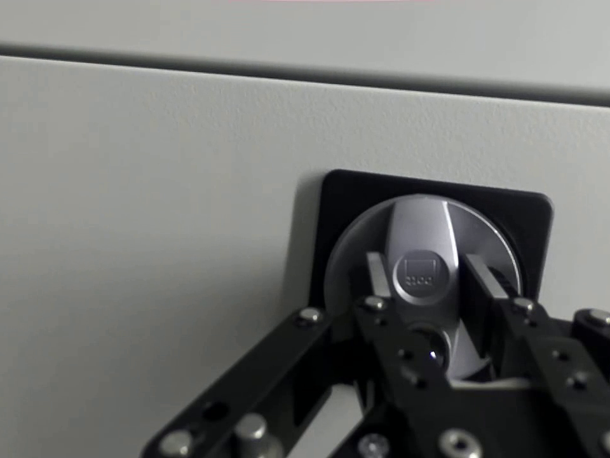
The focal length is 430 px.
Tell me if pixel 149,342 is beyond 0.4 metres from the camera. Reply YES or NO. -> NO
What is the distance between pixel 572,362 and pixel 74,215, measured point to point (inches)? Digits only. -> 8.0
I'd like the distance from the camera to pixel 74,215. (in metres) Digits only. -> 0.208
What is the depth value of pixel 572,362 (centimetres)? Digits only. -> 9.0
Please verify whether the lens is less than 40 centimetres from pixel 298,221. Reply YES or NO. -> YES
